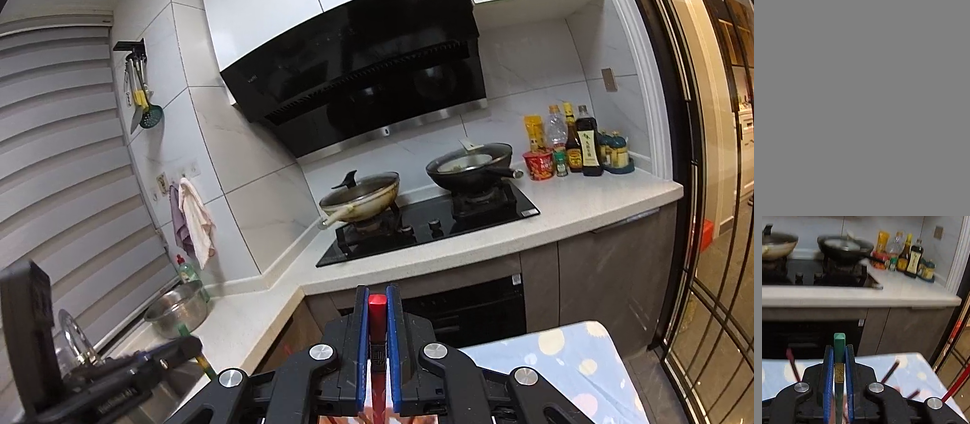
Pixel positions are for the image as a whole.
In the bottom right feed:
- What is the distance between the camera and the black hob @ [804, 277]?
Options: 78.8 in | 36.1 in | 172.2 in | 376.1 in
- 36.1 in
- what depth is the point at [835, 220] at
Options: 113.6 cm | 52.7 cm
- 113.6 cm
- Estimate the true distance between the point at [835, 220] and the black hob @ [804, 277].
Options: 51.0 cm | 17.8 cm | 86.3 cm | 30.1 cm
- 51.0 cm
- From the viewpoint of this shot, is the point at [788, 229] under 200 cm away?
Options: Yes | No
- Yes
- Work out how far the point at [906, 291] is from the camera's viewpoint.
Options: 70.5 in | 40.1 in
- 40.1 in
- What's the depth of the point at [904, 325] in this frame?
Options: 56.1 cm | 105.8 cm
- 105.8 cm
